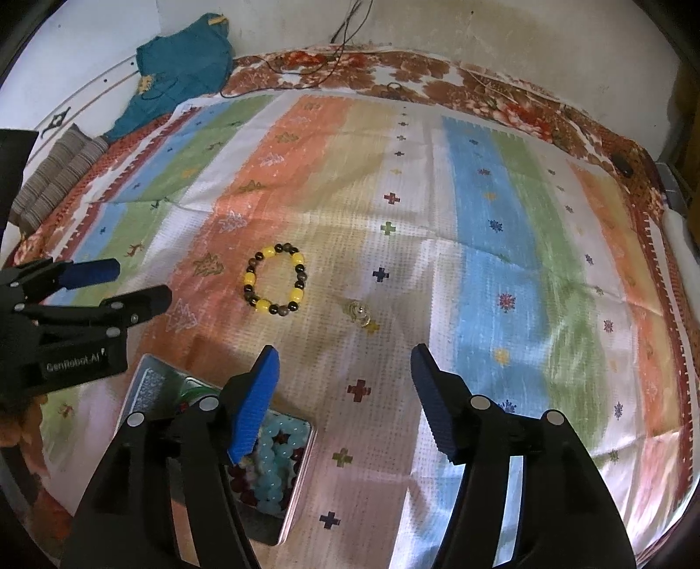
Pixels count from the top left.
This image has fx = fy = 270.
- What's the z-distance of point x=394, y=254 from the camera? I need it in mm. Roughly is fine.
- 275mm or so.
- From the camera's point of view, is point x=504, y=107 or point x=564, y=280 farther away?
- Point x=504, y=107, by depth.
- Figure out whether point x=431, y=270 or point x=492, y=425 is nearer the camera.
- Point x=492, y=425, I think.
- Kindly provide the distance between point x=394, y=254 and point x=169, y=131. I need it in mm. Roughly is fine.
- 627mm
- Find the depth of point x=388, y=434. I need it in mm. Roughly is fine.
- I'd estimate 180mm.
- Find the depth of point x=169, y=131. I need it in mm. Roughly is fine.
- Approximately 468mm.
